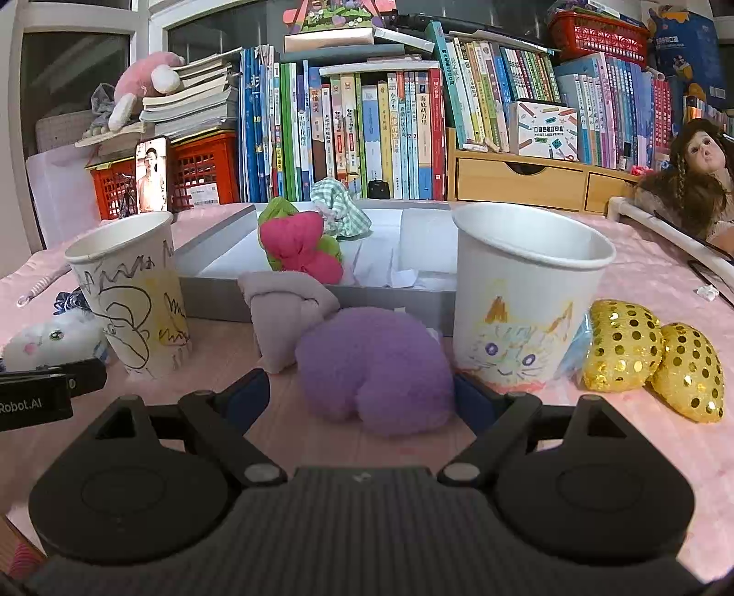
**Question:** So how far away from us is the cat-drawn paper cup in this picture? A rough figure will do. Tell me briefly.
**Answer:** Maybe 11 cm.

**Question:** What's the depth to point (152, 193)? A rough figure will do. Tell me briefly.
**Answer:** 49 cm or so.

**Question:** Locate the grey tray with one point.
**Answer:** (216, 294)

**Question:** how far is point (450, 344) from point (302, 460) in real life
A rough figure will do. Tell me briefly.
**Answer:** Estimated: 11 cm.

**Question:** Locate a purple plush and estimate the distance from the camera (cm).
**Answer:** (376, 367), 15 cm

